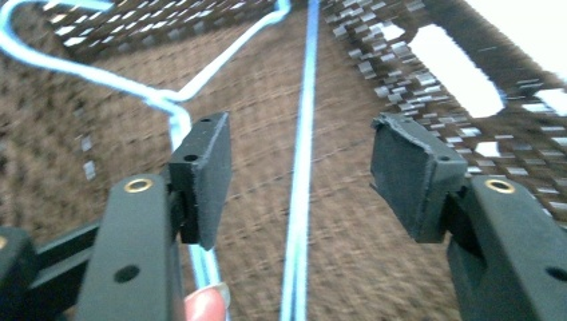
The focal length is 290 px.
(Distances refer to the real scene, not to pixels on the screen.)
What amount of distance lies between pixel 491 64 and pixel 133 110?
0.847 feet

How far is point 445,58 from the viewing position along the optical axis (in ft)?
0.669

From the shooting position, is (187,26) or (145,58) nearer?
(145,58)

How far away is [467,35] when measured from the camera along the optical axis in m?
0.185

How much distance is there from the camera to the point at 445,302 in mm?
199

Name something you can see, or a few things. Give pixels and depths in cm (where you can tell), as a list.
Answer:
- holey basket wall [413,60]: 22.7 cm
- hanger [302,166]

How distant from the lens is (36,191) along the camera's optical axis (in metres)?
0.128

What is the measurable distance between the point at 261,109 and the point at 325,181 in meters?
0.084

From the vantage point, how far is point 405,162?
0.094m

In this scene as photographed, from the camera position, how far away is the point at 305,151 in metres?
0.240

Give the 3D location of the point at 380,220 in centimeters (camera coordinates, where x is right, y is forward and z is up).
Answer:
(7.4, 22.1, -4.5)

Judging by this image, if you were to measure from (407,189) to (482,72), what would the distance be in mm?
142

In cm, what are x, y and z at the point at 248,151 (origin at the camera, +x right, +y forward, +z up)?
(-2.8, 23.4, 0.7)

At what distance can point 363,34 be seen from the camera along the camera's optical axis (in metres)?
0.265

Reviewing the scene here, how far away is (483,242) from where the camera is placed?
6.4 cm

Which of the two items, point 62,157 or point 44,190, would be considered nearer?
point 44,190

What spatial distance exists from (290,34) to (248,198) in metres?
0.181
